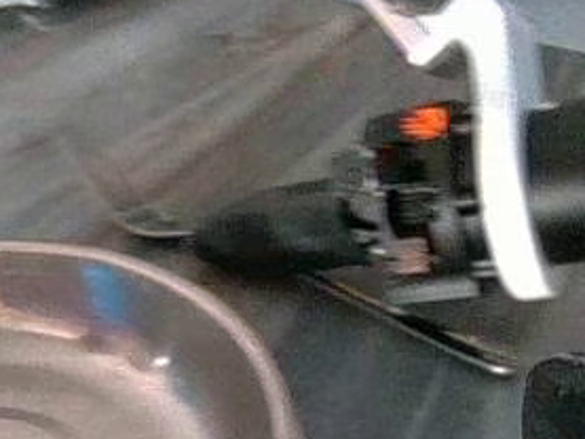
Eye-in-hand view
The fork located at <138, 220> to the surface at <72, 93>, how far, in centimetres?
13 cm

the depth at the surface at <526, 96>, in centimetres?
24 cm

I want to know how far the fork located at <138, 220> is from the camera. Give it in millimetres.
325 mm

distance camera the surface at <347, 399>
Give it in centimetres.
25 cm

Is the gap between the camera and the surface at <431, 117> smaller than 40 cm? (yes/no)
yes

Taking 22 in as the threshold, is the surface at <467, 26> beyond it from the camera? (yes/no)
no

